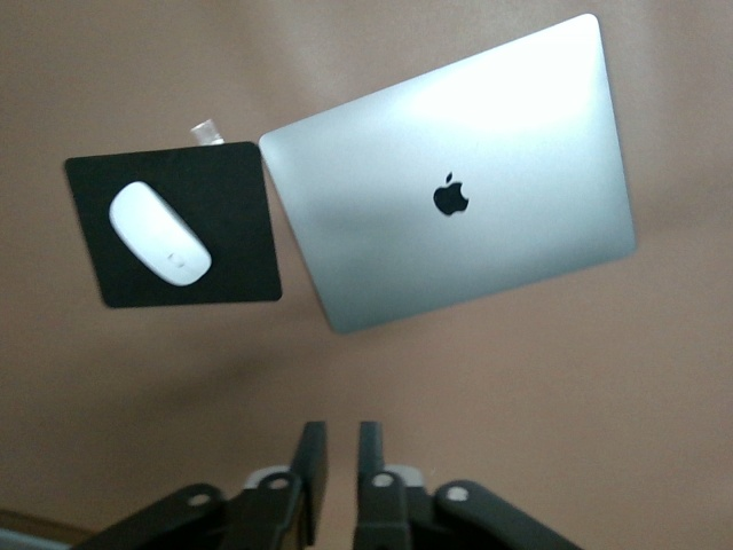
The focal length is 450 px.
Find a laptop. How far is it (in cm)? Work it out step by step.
Pixel: (466, 182)
Opposite edges: (301, 248), (615, 131)
Apparent size = √((615 - 301)² + (248 - 131)²) = 335 px
Real size ≈ 30.0 cm
Depth = focal length · real size / apparent size = 450 · 30.0 / 335 = 40.3 cm
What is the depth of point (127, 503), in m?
0.574
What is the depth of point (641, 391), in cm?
45.6
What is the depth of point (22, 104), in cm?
42.3
